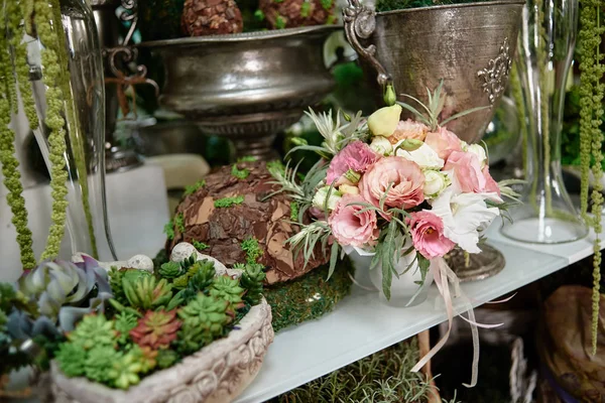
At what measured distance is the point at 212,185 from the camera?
774 millimetres

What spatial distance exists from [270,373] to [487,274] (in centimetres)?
39

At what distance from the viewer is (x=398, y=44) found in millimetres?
779

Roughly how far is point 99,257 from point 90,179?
0.12 meters

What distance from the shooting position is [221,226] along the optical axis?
72cm

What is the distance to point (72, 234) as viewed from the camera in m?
0.81

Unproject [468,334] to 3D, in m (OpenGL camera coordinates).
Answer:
(0.32, -0.26, -1.11)

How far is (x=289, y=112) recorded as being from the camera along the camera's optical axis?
0.95 metres

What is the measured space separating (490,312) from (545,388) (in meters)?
0.16

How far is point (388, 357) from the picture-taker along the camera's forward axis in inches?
34.8

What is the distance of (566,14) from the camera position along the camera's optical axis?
2.94 feet

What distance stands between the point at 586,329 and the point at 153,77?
89 centimetres

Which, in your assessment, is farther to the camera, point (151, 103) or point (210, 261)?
point (151, 103)

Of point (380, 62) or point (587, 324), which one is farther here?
point (587, 324)

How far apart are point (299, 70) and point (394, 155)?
0.30 m

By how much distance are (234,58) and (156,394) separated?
1.77 feet

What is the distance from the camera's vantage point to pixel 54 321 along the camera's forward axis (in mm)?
537

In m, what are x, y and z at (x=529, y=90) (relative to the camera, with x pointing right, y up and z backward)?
(0.38, 0.19, -0.96)

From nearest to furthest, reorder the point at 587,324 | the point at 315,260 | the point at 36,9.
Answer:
1. the point at 36,9
2. the point at 315,260
3. the point at 587,324

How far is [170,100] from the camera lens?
916mm

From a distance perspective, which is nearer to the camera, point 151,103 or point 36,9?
point 36,9

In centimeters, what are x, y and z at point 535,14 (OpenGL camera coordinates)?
(37, 30, -91)

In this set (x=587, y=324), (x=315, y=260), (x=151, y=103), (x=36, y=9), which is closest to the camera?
(x=36, y=9)
